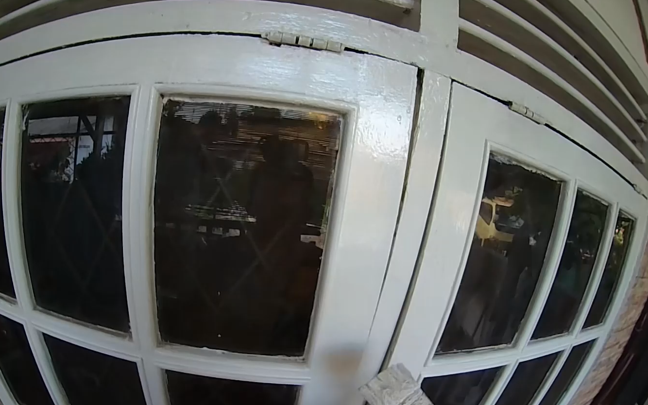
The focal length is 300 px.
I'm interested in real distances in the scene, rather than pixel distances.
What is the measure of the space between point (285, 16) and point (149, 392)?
55.7 centimetres

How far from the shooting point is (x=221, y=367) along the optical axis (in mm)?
342

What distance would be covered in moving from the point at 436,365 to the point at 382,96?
40.7cm

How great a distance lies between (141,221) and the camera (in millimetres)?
298

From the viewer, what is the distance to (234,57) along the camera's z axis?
0.957ft

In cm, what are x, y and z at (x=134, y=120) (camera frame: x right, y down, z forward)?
(-21.1, -9.8, 28.0)

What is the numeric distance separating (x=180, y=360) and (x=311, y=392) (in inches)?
7.67

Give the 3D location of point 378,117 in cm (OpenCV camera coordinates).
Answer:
(6.2, -9.7, 32.8)

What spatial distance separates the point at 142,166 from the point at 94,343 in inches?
11.13

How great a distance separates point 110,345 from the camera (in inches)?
12.35

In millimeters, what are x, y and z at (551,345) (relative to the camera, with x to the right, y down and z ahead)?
(535, 307, 480)

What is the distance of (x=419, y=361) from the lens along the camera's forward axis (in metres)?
0.403

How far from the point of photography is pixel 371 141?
0.331m

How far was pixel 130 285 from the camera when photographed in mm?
308

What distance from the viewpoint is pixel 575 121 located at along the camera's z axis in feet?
1.287

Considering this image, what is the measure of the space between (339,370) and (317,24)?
45.2 cm

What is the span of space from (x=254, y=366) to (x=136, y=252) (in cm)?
21.6

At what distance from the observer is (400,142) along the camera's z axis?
339 millimetres
